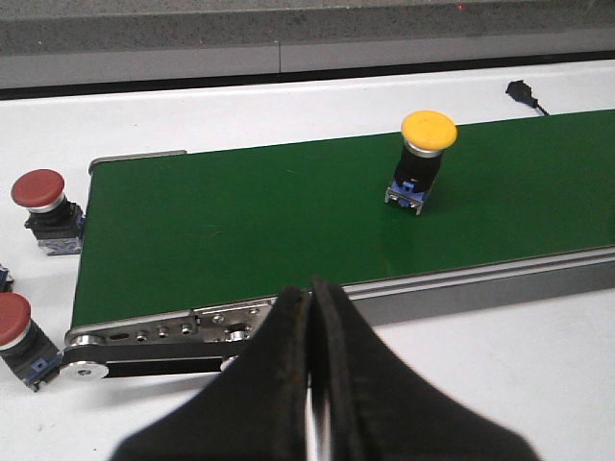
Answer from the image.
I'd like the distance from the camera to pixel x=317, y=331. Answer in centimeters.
~10.7 cm
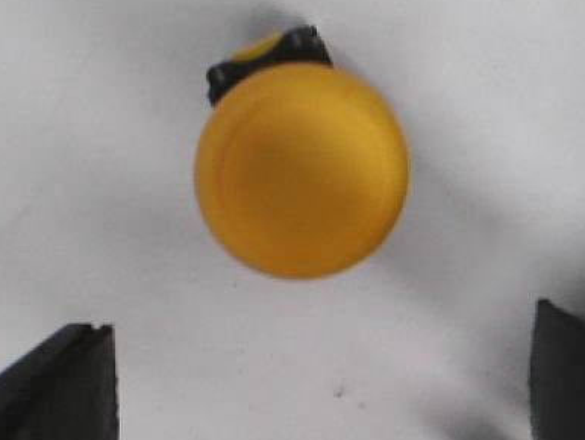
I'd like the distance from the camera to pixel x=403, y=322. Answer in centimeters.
~22.4 cm
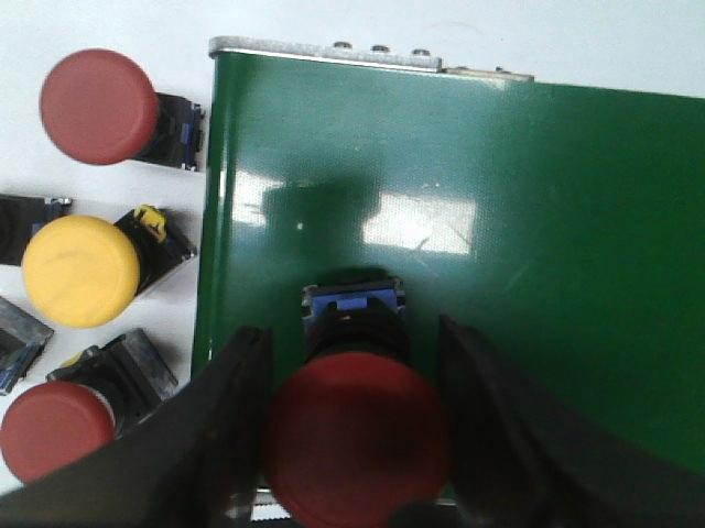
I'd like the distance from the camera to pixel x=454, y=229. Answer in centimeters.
~19.0 cm
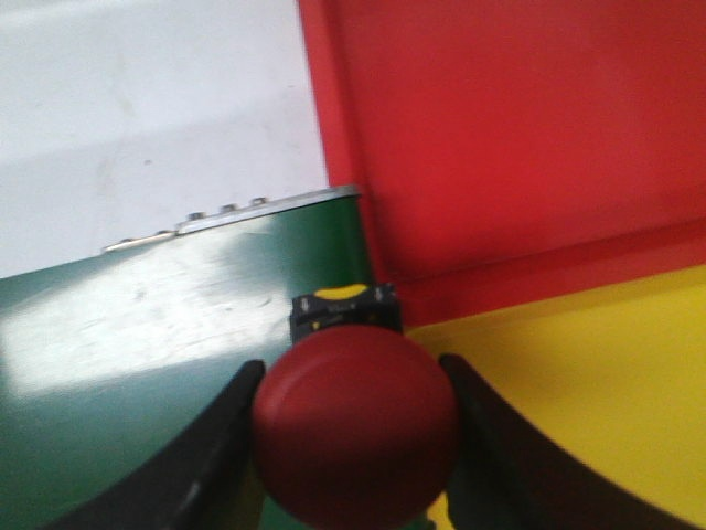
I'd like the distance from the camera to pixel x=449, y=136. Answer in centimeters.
~30.8 cm
